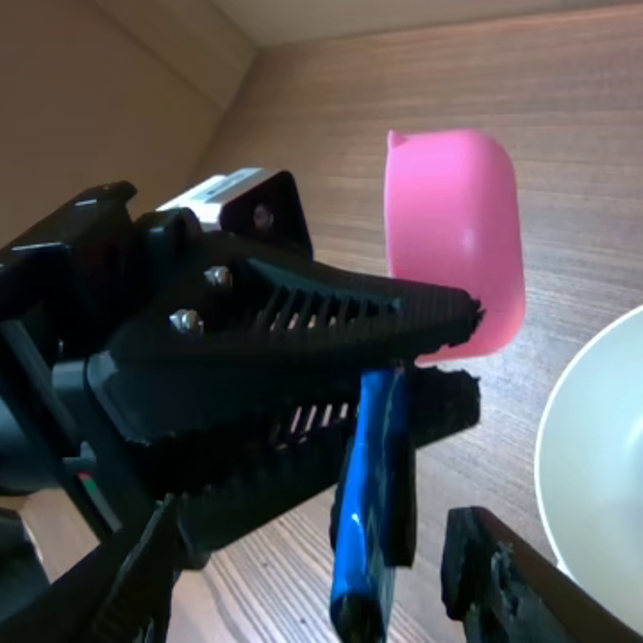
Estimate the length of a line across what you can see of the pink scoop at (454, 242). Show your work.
True size ≈ 3.6 cm
Endpoints: (388, 249), (518, 237)
Size in pixels = √((518 - 388)² + (249 - 237)²) = 131 px
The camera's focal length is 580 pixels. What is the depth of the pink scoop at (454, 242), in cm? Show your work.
Distance from the camera = focal length × true size / size in pixels = 580 × 3.6 / 131 = 15.9 cm
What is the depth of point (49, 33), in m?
0.702
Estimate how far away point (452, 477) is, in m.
0.421
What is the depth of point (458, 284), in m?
0.153
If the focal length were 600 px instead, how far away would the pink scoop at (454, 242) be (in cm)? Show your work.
Distance from the camera = focal length × true size / size in pixels = 600 × 3.6 / 131 = 16.5 cm
